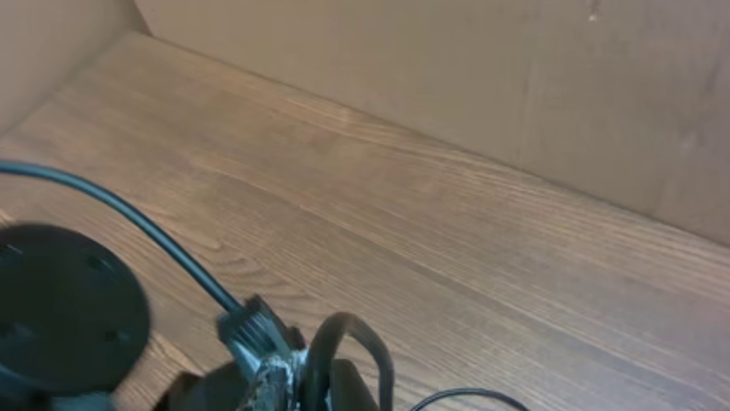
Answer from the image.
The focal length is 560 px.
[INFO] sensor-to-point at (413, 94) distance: 26.7 inches.
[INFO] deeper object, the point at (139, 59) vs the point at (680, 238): The point at (139, 59).
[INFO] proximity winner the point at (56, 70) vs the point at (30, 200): The point at (30, 200).
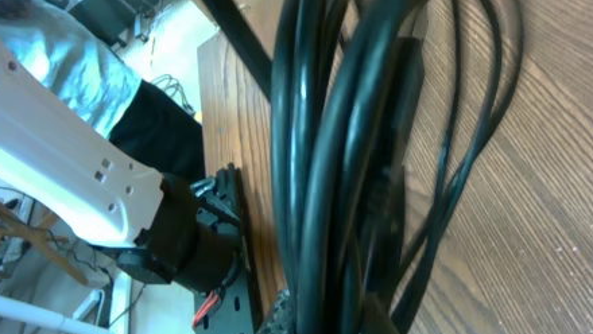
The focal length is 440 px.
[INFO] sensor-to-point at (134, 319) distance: 76.8 inches.
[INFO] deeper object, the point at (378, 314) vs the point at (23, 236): The point at (23, 236).
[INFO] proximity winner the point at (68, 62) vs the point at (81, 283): The point at (68, 62).
